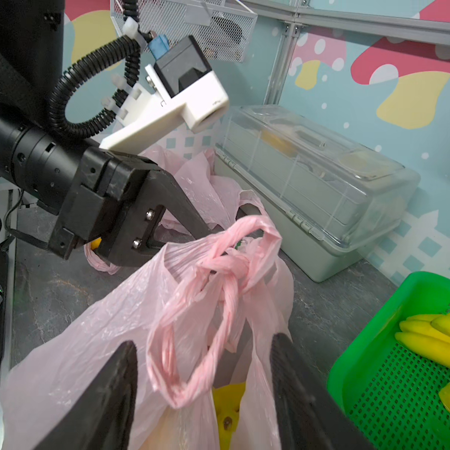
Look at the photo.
Q1. Should the arm shift up or down, in the image from its camera, to be aimed at the green basket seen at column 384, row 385?
A1. down

Q2. Would you say the green basket is left or right of the gripper?
A2. right

Q3. Looking at this photo, what's the depth of the green basket, in inches?
A3. 15.2 inches

